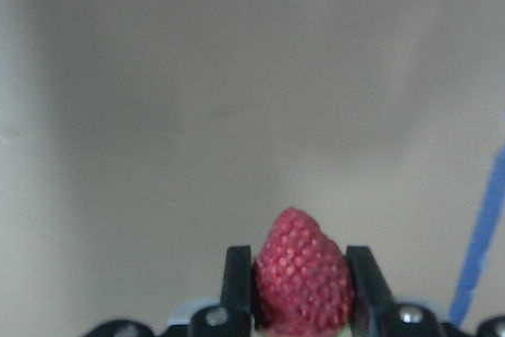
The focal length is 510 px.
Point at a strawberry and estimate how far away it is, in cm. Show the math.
Position in the image: (304, 286)
Opposite edges: (255, 278), (349, 278)
Size in the image = 349 - 255 = 94 px
Real size: about 2.5 cm
Depth = focal length * real size / size in the image = 510 * 2.5 / 94 = 13.6 cm
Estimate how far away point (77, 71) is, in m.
0.169
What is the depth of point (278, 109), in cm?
17.8
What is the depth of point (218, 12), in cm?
15.9
